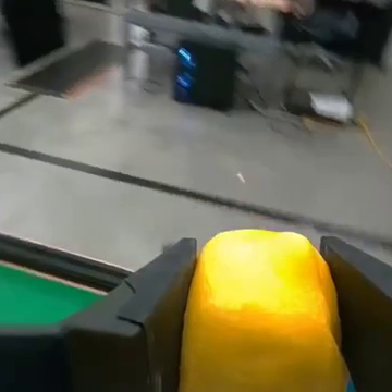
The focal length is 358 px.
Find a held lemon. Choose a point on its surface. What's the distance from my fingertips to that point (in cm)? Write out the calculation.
Where the fingertips would meet: pixel (257, 255), depth ≈ 10.9 cm
Held lemon: pixel (257, 305), depth ≈ 7.9 cm
Ahead = object depth - fingertip depth = 7.9 - 10.9 = -3.0 cm
Right of the fingertips ≈ -0.3 cm
Down from the fingertips ≈ 0.6 cm
Total distance = sqrt(ahead^2 + right^2 + down^2) = sqrt((-3.0)^2 + (-0.3)^2 + 0.6^2) = 3.1 cm
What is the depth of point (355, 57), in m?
3.395
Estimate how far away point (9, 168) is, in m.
1.830
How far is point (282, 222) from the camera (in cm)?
175.6
